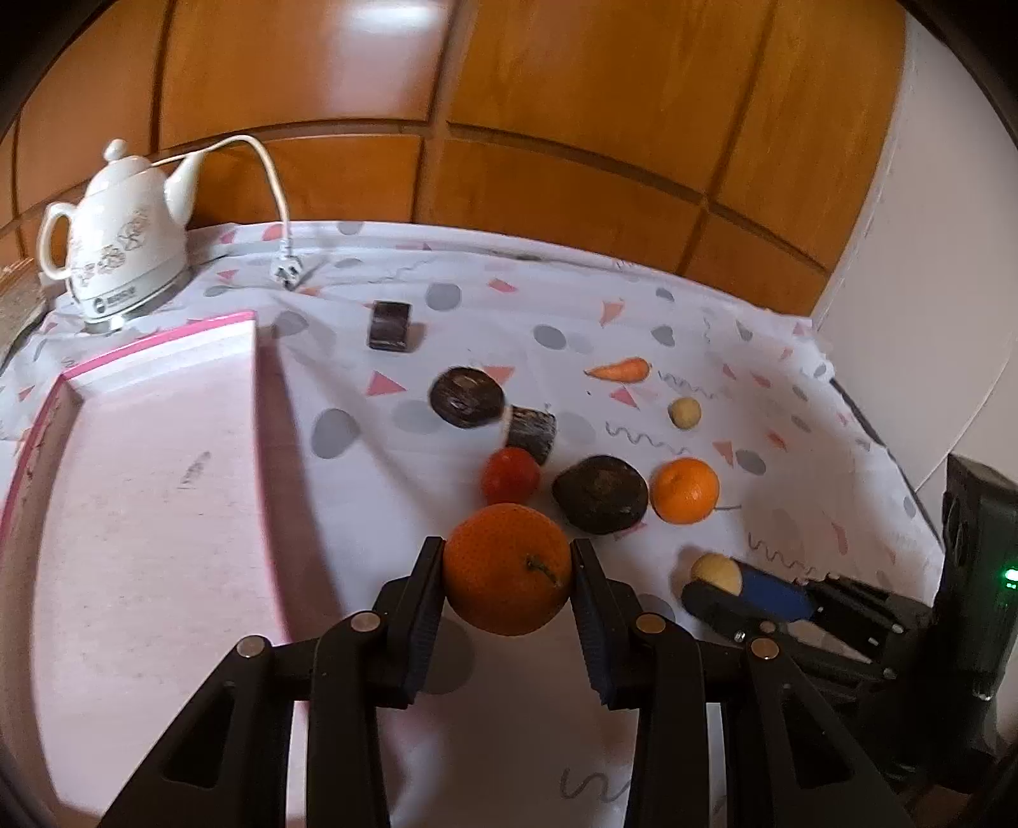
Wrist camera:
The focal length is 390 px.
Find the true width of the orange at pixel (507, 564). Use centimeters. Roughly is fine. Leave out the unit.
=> 4
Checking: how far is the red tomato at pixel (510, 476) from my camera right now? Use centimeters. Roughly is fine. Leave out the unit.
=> 19
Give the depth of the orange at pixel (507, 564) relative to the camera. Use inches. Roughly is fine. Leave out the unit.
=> 4
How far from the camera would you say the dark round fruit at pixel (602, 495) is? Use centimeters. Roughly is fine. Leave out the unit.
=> 19
